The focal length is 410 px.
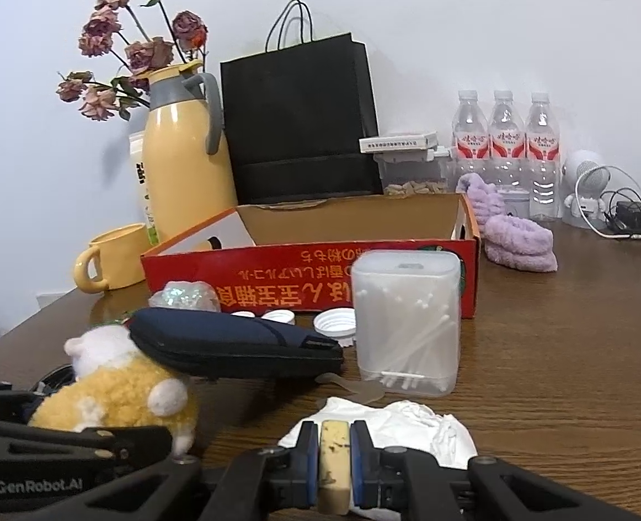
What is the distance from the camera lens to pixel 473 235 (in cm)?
31.3

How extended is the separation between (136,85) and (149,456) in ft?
2.148

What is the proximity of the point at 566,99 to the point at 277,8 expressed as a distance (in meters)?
0.554

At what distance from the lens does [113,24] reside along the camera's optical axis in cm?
55.4

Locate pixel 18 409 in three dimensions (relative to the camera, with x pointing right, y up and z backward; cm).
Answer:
(-17.2, -7.4, -17.3)

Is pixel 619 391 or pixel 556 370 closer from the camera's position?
pixel 619 391

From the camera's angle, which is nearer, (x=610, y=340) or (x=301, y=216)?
(x=610, y=340)

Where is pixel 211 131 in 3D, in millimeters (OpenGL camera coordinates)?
(-153, 188, -553)

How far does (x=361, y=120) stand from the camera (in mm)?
612

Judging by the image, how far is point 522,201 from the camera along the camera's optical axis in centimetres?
55.9

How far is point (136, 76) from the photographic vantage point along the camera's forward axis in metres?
0.603

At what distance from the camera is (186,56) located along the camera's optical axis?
0.628 m

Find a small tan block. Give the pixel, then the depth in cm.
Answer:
(334,466), 10.2 cm

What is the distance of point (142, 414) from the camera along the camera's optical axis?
0.587 ft

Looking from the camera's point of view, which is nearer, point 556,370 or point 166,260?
point 556,370

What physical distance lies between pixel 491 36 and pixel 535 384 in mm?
624

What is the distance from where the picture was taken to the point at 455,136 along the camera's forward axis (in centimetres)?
64.2

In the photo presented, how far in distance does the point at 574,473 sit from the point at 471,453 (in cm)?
5.9
